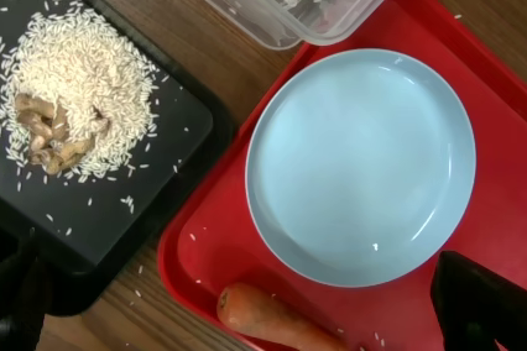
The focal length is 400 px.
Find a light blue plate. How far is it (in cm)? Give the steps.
Location: (361, 163)
Edges: (361, 50), (361, 286)
Apparent span = 286 - 50 = 236 px
Physical span ≈ 18.8 cm
Distance = focal length · physical span / apparent span = 400 · 18.8 / 236 = 31.9 cm
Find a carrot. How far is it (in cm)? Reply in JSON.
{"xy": [252, 313], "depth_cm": 29.4}
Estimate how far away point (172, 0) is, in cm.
29.3
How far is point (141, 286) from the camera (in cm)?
31.6
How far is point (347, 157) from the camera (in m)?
0.322
